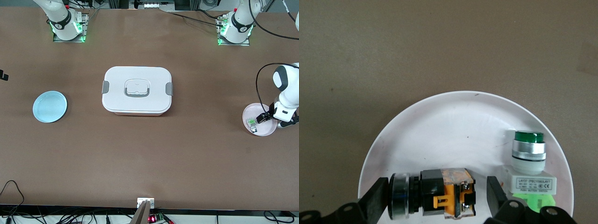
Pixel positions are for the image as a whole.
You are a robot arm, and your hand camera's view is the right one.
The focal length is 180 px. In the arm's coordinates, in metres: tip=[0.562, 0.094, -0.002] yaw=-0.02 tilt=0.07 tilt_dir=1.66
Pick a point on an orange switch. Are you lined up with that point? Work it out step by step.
Orange switch: pixel (439, 193)
Spot straight below the gripper: (438, 182)
Offset right in the picture ≈ 0.002 m
Offset up in the picture ≈ 0.002 m
Picture right, in the arm's axes = (cos(yaw), sin(yaw)) = (cos(-0.02), sin(-0.02)) = (1.000, -0.020)
Picture up, in the arm's axes = (-sin(yaw), cos(yaw)) = (0.020, 1.000)
Move = offset right × picture right + offset up × picture up = 0.002 × (1.000, -0.020) + 0.002 × (0.020, 1.000) = (0.002, 0.002) m
Target = tip + move = (0.562, 0.094) + (0.002, 0.002) = (0.564, 0.096) m
Length of the move = √(0.002² + 0.002²) = 0.003 m
Lined up (within 0.02 m)? 0.003 < 0.02, so yes
